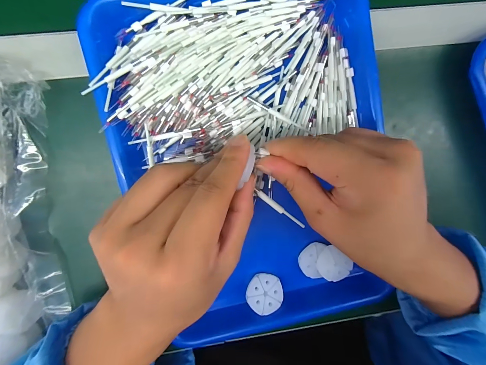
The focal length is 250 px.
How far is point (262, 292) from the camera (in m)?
0.259
